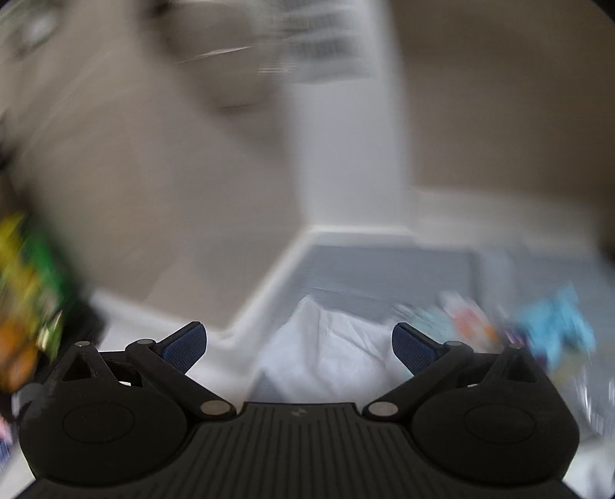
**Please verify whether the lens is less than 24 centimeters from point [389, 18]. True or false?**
false

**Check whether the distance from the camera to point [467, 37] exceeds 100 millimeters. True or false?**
true

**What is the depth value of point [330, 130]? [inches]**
around 13.6 inches

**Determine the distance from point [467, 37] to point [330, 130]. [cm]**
around 30.1 centimeters

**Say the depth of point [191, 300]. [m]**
around 0.268 meters

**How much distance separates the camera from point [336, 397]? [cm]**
around 22.1 centimeters

